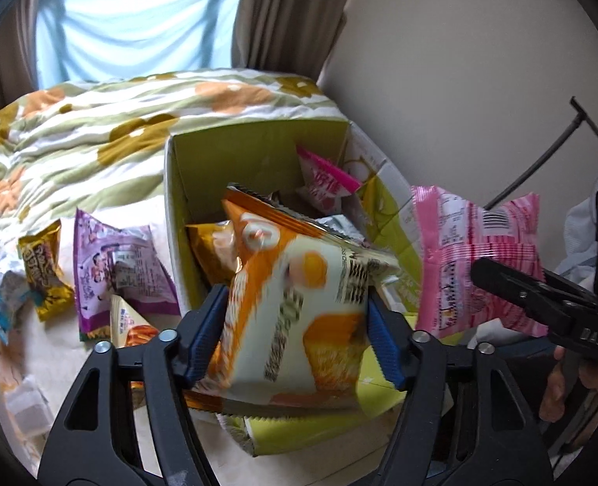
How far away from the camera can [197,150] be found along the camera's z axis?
245 mm

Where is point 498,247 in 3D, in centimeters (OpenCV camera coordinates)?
(12.3, 0.5, 11.1)

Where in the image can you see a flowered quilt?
(100, 118)

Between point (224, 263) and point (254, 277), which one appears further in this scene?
point (224, 263)

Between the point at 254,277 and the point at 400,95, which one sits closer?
the point at 254,277

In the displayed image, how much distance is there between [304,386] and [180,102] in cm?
90.4

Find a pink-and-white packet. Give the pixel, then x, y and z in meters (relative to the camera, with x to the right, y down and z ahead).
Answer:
[323, 180], at (0.031, -0.079, 0.297)

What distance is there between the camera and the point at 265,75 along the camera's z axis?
979mm

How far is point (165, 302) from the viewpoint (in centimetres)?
22.4

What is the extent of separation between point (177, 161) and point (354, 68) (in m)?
1.124

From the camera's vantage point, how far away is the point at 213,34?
902mm

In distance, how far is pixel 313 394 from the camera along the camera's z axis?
8.5 cm

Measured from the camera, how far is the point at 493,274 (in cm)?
10.1

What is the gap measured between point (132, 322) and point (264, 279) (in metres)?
0.166

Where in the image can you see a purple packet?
[116,262]

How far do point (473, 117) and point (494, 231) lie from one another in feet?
2.335

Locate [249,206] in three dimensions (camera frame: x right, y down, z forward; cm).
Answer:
(-2.4, -1.7, 11.5)

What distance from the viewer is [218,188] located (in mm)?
301

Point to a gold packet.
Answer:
[46, 270]

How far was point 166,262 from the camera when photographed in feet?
0.912

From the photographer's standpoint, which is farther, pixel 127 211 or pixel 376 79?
pixel 376 79
